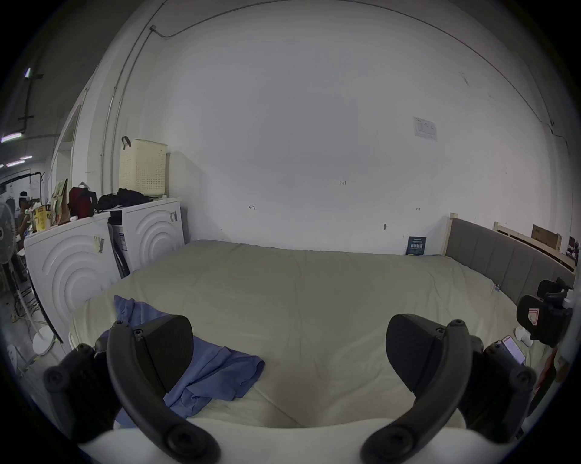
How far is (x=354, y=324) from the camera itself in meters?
0.483

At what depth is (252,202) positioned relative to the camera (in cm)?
124.5

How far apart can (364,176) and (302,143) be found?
0.482m

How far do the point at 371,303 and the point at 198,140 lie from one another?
1.633 m

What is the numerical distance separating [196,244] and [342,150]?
1.232 m

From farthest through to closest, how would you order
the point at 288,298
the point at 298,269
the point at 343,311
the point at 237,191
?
the point at 237,191 > the point at 298,269 > the point at 288,298 > the point at 343,311

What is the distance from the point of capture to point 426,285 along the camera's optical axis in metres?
0.646

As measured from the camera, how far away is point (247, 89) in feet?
3.361

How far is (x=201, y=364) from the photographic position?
298mm

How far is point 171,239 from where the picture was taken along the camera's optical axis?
1.119m

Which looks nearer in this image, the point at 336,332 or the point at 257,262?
the point at 336,332

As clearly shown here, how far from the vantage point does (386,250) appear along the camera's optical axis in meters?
1.181

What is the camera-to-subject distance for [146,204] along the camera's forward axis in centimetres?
84.7

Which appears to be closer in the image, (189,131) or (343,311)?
(343,311)

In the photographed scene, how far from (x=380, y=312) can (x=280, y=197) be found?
95.6 cm

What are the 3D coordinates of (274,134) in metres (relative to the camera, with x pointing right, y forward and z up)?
(-0.115, 1.100, 0.702)

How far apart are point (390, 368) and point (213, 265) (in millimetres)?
888

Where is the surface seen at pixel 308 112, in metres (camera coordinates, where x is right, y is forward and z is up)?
(0.126, 1.024, 0.849)

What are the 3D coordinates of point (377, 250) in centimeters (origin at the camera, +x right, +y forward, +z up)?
(65.5, 119.1, -13.4)

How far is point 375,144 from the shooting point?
1.010 metres

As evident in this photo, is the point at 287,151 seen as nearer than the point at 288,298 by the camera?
No

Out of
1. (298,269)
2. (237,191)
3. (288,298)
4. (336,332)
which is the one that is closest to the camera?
(336,332)

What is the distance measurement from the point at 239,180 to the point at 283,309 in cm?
100.2
